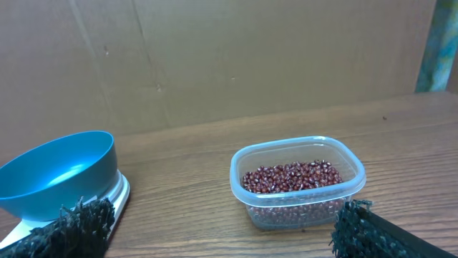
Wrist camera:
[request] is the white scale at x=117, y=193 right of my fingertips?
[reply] No.
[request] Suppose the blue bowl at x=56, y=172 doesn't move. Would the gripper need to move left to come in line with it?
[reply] Yes.
